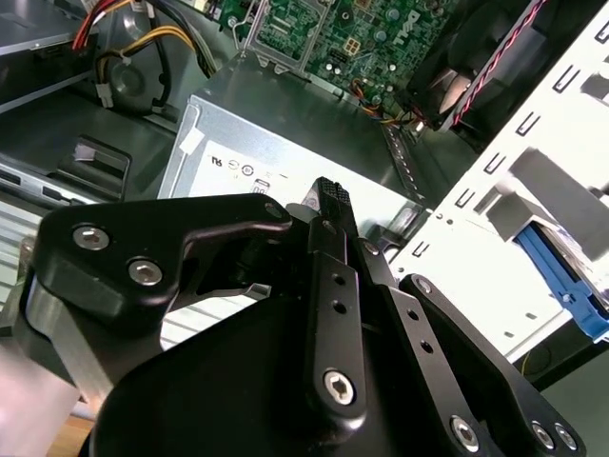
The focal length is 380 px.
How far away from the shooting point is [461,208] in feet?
0.644

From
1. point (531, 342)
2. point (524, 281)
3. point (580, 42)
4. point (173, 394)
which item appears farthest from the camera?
point (531, 342)

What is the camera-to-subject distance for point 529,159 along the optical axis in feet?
1.157

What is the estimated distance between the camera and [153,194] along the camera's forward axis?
0.868ft

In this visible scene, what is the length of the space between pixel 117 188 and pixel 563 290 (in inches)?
13.00

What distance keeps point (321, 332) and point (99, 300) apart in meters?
0.041

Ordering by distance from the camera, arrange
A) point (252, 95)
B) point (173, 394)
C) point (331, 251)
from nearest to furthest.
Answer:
1. point (173, 394)
2. point (331, 251)
3. point (252, 95)

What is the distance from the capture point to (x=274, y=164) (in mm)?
204

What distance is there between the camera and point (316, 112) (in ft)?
0.846

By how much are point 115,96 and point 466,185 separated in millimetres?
301

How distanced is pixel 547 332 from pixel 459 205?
1.345 ft

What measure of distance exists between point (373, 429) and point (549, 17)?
180 mm

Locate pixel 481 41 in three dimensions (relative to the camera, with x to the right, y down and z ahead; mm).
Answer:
(91, -95, 192)

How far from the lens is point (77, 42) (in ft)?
0.855

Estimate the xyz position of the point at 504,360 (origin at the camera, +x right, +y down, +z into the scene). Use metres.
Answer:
(0.053, 0.035, 0.097)

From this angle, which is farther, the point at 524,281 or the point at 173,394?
the point at 524,281

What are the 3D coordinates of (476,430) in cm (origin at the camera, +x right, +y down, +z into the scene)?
(3.1, 3.7, 6.7)

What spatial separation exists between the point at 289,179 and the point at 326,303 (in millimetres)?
134

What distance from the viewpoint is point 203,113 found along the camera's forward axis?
0.624 ft

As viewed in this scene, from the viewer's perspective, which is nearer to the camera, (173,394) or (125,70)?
(173,394)

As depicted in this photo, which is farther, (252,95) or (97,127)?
(97,127)

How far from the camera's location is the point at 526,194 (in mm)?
373

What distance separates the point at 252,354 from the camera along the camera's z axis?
0.072 m
